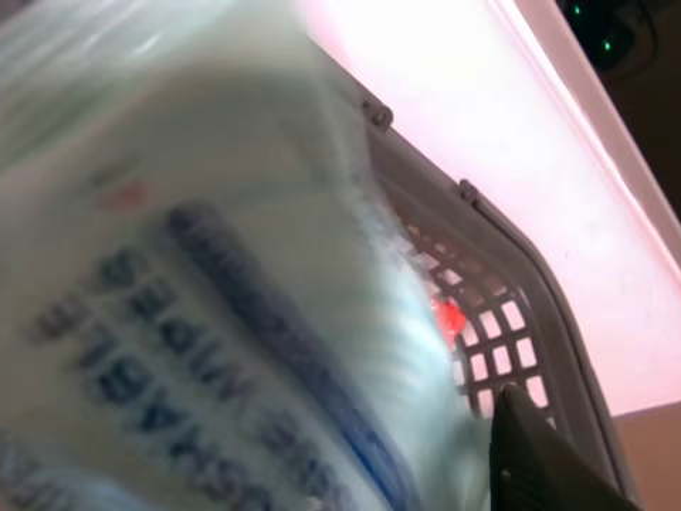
Operator: What's the distance from my viewpoint to the spot at pixel (640, 369) in cm? Format: JSON
Robot: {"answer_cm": 61.1}
Operator: What's the range from the camera to the spot at pixel (500, 163) in cm? Format: JSON
Robot: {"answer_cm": 36.2}
Operator: Is the spot at pixel (566, 331) less than 20 centimetres out from the lens? Format: JSON
Robot: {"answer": false}
Operator: What's the distance to the spot at pixel (519, 307) from the camera position in cm? Format: JSON
Robot: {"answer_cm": 40.6}
Operator: Depth reading at the spot at pixel (484, 67) in cm? Format: JSON
Robot: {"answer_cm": 30.3}
